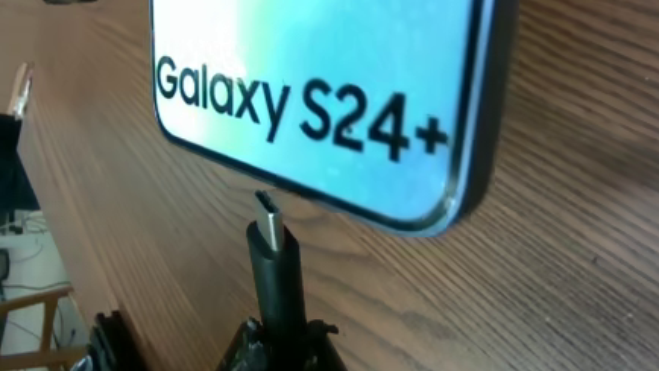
**Question:** By what amount is the spot at pixel (x=99, y=272) deeper than the spot at pixel (x=304, y=248) in millimetres? Just the number.
**Answer:** 190

**Question:** By what amount is the spot at pixel (x=324, y=307) deeper than the spot at pixel (x=319, y=49) in millimetres? Just the number.
**Answer:** 178

**Question:** By what amount is the spot at pixel (x=81, y=233) deeper than the spot at pixel (x=638, y=301) in millimetres? Just the number.
**Answer:** 331

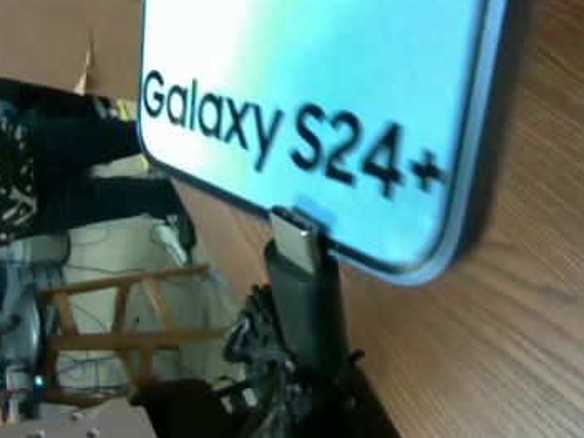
**Question:** By what amount is the spot at pixel (x=261, y=327) deeper than the spot at pixel (x=291, y=228) in millimetres? Just the number.
**Answer:** 445

**Question:** By what amount is the spot at pixel (x=130, y=359) deeper than the spot at pixel (x=355, y=20) in millimetres? Just the number.
**Answer:** 2390

**Question:** By what amount is the spot at pixel (x=77, y=319) deeper than the spot at pixel (x=186, y=163) in millimetres? Just the number.
**Answer:** 2609

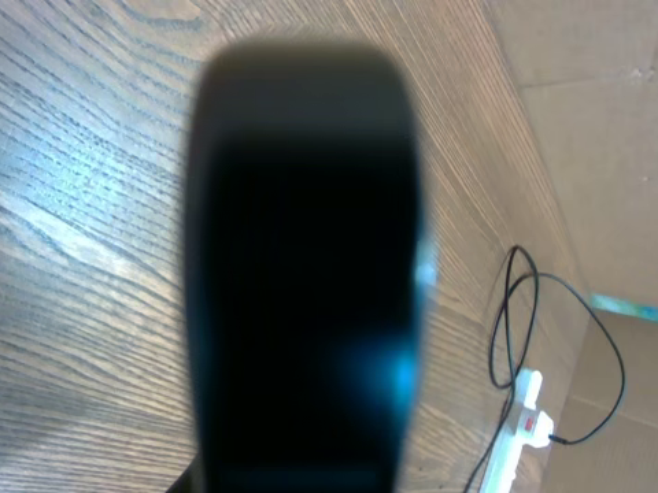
**Question:** By what amount is the spot at pixel (x=476, y=463) deeper than the spot at pixel (x=100, y=193) in millimetres? Just the number.
**Answer:** 443

**Question:** By what amount is the spot at pixel (x=596, y=307) deeper than the spot at pixel (x=173, y=158) in millimetres? Just the number.
**Answer:** 860

**Question:** By what amount is the spot at pixel (x=559, y=308) deeper than the spot at pixel (x=411, y=434) in millimetres? Just the number.
**Answer:** 375

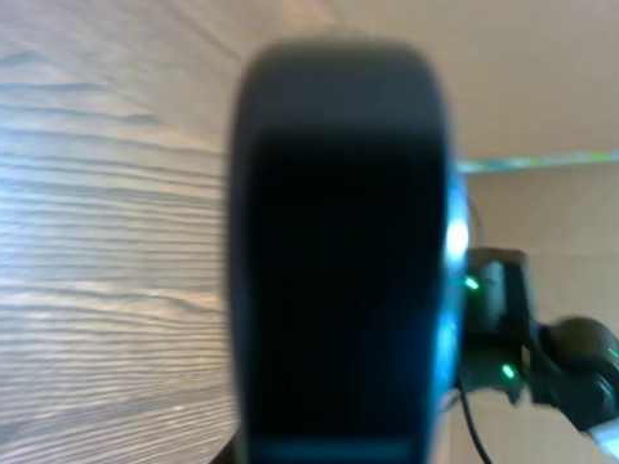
**Question:** By what amount is the spot at pixel (x=125, y=440) deeper than the spot at pixel (x=27, y=39) in millimetres? Just the number.
**Answer:** 41

**Question:** By what amount is the spot at pixel (x=488, y=406) deeper than the spot at pixel (x=201, y=52) in millimetres? Just the number.
**Answer:** 648

